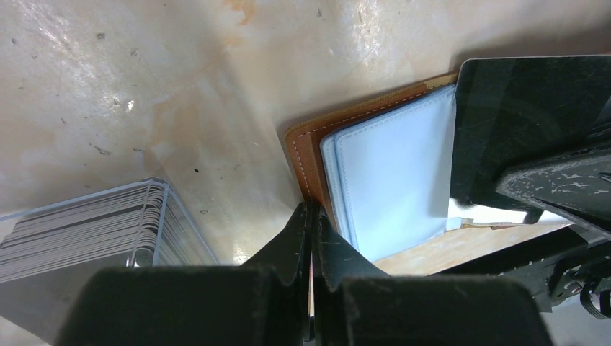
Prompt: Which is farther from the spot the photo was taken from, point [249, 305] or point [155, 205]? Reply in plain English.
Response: That's point [155, 205].

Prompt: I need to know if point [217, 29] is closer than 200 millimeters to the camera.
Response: yes

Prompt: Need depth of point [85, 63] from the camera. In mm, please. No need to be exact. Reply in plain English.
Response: Around 89 millimeters.

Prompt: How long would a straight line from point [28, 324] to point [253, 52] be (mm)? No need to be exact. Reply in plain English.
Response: Estimated: 117 millimeters.

